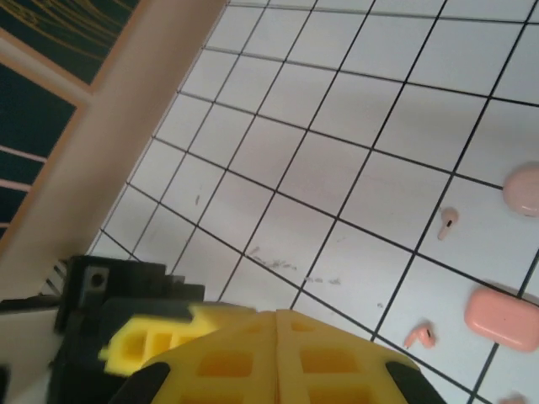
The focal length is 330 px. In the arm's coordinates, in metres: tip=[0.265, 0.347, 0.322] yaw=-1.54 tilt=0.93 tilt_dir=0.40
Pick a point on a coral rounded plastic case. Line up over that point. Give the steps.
Coral rounded plastic case: pixel (504, 318)
Spot straight below the gripper: (403, 334)
Error right in the picture ~ 0.091 m
Error up in the picture ~ 0.012 m
Picture right, in the arm's axes = (cos(yaw), sin(yaw)) = (cos(-1.54), sin(-1.54)) = (0.031, -1.000)
Picture up, in the arm's axes = (-sin(yaw), cos(yaw)) = (1.000, 0.031)
Move = error right * picture right + error up * picture up = 0.091 * (0.031, -1.000) + 0.012 * (1.000, 0.031) = (0.015, -0.091) m
Goal = tip + move = (0.265, 0.347) + (0.015, -0.091) = (0.280, 0.256) m
Distance to move = sqrt(0.015**2 + (-0.091)**2) = 0.092 m
Already lined up (within 0.02 m)? 0.092 >= 0.02, so no
